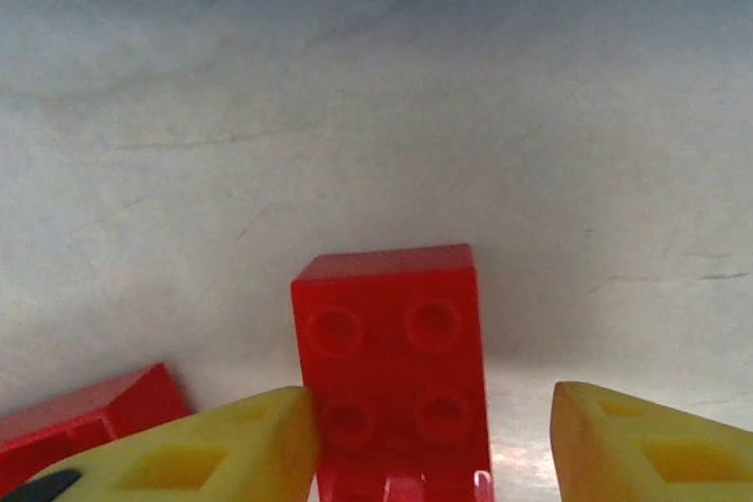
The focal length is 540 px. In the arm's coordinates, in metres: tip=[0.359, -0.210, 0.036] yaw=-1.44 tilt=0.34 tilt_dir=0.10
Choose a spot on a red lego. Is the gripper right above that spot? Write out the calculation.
Red lego: pixel (388, 320)
Spot straight below the gripper: (431, 412)
Error right in the picture ≈ -0.008 m
Error up in the picture ≈ 0.018 m
Picture right, in the arm's axes = (cos(yaw), sin(yaw)) = (cos(-1.44), sin(-1.44)) = (0.130, -0.991)
Picture up, in the arm's axes = (-sin(yaw), cos(yaw)) = (0.991, 0.130)
Move = error right × picture right + error up × picture up = -0.008 × (0.130, -0.991) + 0.018 × (0.991, 0.130) = (0.017, 0.010) m
Target = tip + move = (0.359, -0.210) + (0.017, 0.010) = (0.376, -0.200) m
Length of the move = √(0.017² + 0.010²) = 0.01972 m
Lined up (within 0.02 m)? 0.01972 < 0.02, so yes
